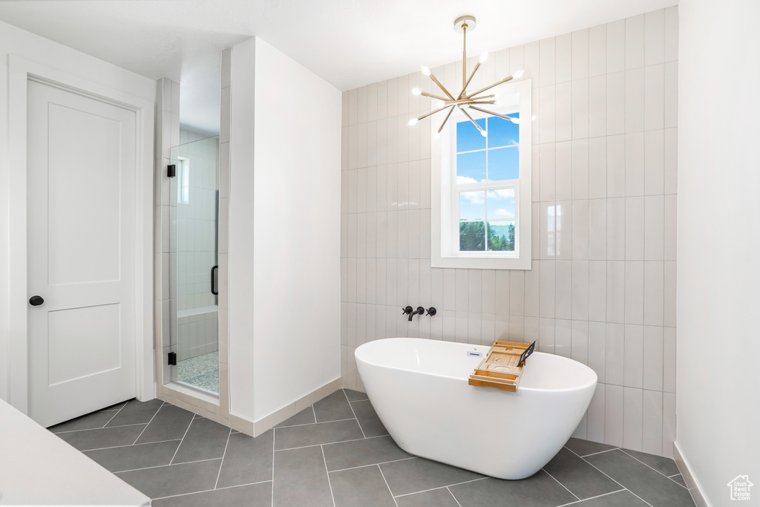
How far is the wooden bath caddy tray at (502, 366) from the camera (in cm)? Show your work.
Edges: (468, 383), (536, 341)
True span: about 41.8 cm
Span in the image = sqrt((536 - 468)^2 + (383 - 341)^2) = 80 px
Focal length: about 370 px
Distance = focal length * true span / span in the image = 370 * 41.8 / 80 = 193.3 cm
